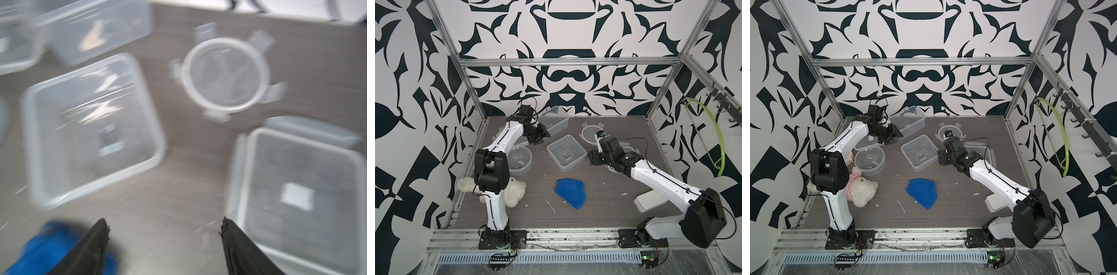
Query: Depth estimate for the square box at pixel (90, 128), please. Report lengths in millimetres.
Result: 279
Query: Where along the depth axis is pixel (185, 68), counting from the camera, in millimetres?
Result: 308
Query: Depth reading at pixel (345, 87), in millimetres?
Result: 303
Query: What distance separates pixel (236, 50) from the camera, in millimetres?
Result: 323
